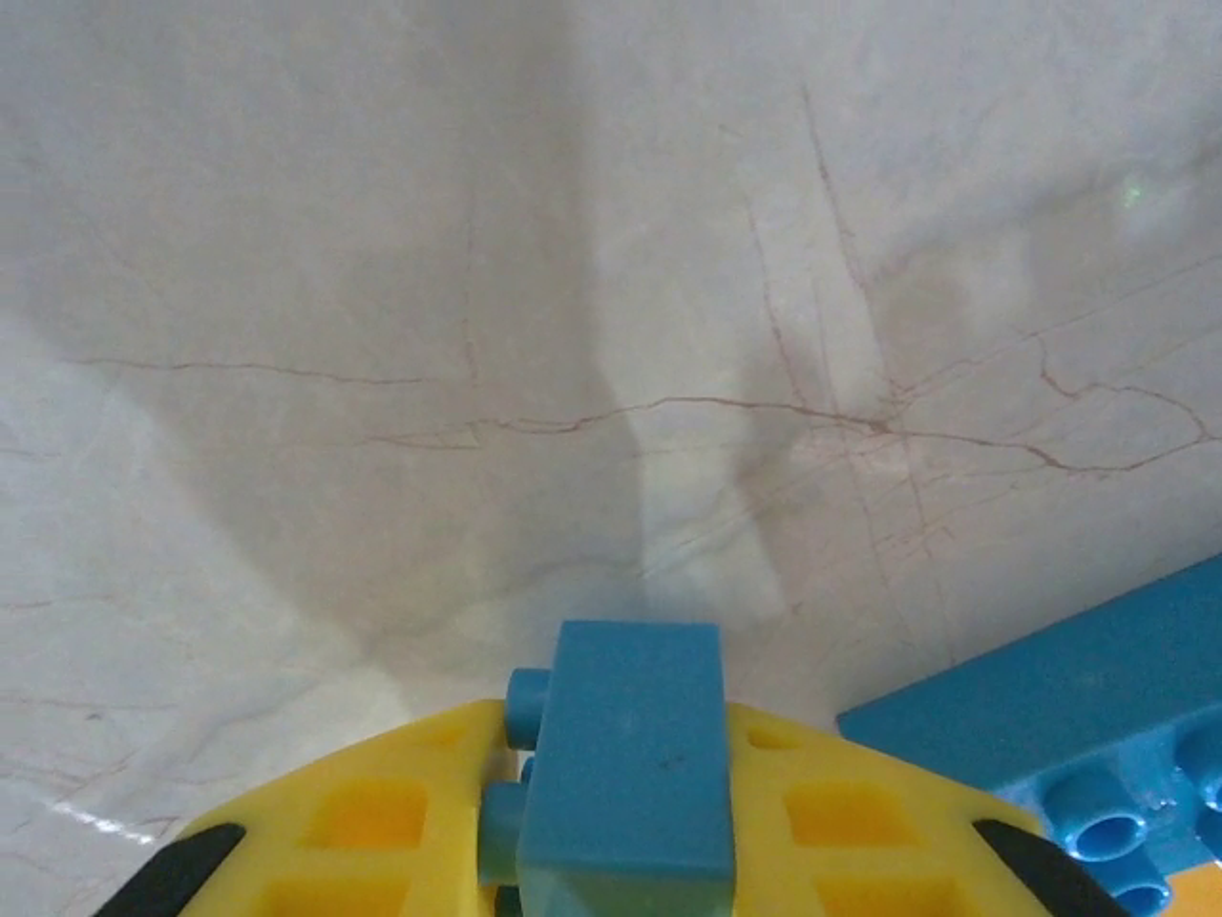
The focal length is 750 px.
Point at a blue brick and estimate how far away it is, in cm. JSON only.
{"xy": [625, 835], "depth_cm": 6.9}
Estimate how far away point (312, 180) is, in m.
0.07
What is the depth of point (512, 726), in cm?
8.7
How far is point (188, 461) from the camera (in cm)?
8.5
